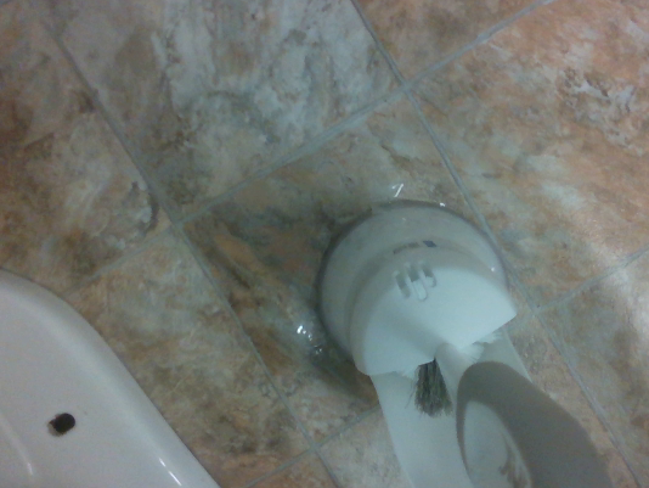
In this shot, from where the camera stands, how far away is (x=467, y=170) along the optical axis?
537 millimetres

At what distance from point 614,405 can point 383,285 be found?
262 millimetres

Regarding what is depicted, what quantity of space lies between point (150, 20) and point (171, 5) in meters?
0.019

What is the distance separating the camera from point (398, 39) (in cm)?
52.7

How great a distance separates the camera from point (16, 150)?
1.787ft

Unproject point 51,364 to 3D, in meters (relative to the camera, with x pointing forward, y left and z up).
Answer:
(0.541, 0.195, -0.086)

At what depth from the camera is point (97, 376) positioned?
54.3 centimetres

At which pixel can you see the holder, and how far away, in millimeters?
(416, 289), 385 millimeters

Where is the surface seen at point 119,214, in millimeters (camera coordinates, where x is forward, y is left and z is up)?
(549, 150, 21)

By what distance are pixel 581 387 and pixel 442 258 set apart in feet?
0.730

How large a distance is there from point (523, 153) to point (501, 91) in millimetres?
48

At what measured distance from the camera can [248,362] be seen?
559 mm

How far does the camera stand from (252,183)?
54.4cm

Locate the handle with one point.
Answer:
[531,464]

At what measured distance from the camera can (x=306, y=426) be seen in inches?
22.15

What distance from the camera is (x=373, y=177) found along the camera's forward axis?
541 mm
